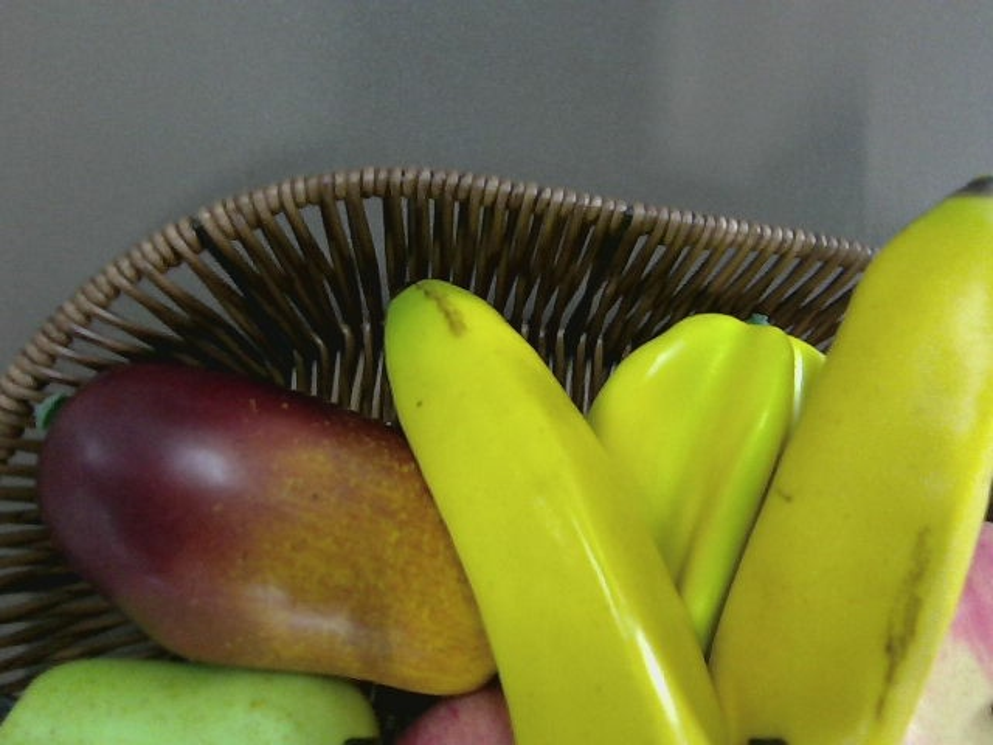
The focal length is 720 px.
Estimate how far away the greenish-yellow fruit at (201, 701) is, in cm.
16.2
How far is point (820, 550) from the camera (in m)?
0.138
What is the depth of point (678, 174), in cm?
22.2
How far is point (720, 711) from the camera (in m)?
0.143
